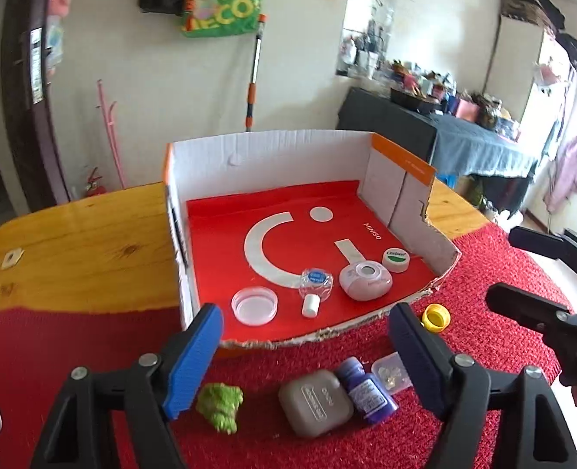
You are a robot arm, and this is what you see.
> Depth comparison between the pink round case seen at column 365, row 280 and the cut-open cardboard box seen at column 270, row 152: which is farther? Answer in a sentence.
Given the pink round case seen at column 365, row 280 and the cut-open cardboard box seen at column 270, row 152, the farther one from the lens is the cut-open cardboard box.
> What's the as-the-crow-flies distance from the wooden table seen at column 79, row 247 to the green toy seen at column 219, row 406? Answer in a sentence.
distance from the wooden table seen at column 79, row 247 to the green toy seen at column 219, row 406 is roughly 29.6 cm
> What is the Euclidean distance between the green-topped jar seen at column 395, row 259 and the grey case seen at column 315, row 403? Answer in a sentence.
Measured point to point, the green-topped jar seen at column 395, row 259 and the grey case seen at column 315, row 403 are 18.2 cm apart.
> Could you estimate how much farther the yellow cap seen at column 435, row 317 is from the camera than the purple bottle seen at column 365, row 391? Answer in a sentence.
Subtracting the depth of the purple bottle seen at column 365, row 391 from that of the yellow cap seen at column 435, row 317 gives 7.4 cm.
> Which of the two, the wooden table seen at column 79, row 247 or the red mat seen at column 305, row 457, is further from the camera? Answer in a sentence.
Comparing the red mat seen at column 305, row 457 and the wooden table seen at column 79, row 247, the more distant object is the wooden table.
